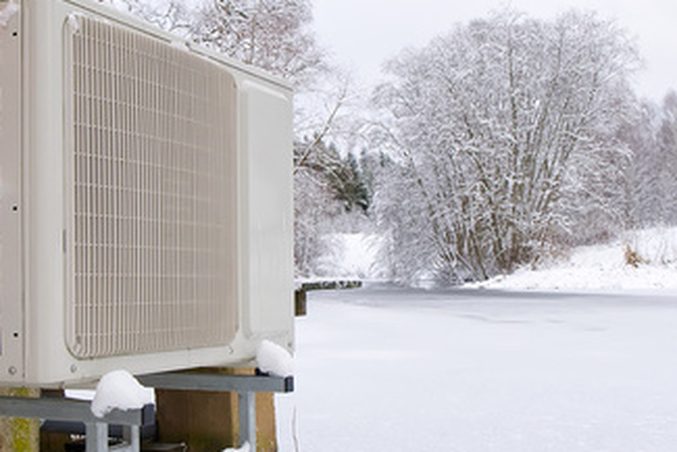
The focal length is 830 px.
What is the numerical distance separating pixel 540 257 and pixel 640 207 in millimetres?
12739

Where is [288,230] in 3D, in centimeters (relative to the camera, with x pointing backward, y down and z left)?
(-199, 1, 12)

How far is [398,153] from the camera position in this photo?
19.4 meters

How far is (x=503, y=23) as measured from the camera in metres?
19.1

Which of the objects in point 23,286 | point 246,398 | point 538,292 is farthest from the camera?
point 538,292

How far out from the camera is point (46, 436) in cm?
290

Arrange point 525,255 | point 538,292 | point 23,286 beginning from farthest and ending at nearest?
point 525,255, point 538,292, point 23,286

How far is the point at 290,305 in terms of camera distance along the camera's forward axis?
1.90 m

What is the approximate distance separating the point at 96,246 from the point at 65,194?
11 centimetres

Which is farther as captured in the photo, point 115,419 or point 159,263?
point 159,263

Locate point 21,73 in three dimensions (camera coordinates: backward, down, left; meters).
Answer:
(-1.27, -0.24, 0.49)

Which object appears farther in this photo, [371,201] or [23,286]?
[371,201]

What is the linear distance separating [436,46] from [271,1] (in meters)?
8.76

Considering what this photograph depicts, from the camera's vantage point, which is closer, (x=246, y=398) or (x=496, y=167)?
(x=246, y=398)

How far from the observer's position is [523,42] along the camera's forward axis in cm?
1903

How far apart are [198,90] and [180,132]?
4.4 inches

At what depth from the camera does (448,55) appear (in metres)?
19.0

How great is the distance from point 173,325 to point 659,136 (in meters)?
42.3

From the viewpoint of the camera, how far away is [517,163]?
1853cm

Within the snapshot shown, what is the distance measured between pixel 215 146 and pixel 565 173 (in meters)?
17.6

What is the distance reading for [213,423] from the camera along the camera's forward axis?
9.94ft

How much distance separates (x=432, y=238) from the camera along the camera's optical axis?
19391 millimetres

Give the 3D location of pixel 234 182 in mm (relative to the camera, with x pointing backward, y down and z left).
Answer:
(-1725, -90, 218)
